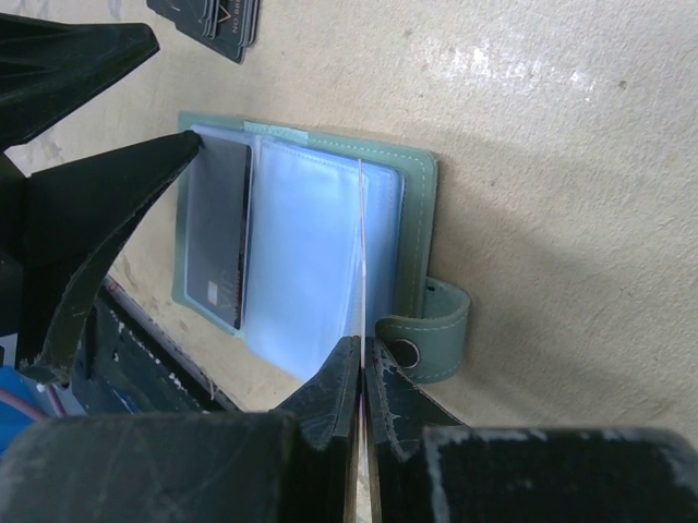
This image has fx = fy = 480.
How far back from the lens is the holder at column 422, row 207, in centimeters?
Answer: That's 15.3 cm.
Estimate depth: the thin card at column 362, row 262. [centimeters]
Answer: I'd say 15.8 cm.
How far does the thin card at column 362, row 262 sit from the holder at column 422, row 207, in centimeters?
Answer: Best guess: 2.7 cm.
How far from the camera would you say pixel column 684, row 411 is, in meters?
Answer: Roughly 0.117 m.
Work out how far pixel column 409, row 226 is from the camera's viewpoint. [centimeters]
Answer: About 15.6 cm.
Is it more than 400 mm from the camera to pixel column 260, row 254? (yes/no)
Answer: No.
